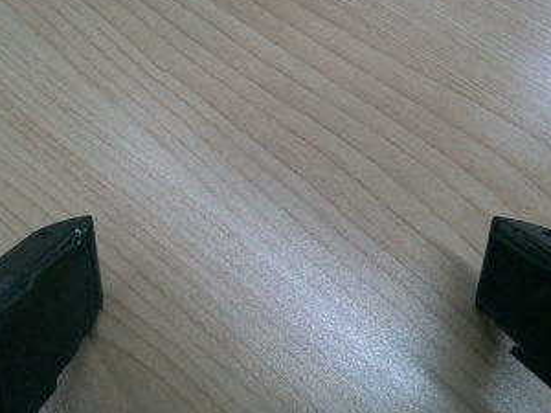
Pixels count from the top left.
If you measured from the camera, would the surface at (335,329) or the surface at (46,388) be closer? surface at (46,388)
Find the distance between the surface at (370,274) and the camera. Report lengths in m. 0.102
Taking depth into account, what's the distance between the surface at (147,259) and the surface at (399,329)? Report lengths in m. 0.064
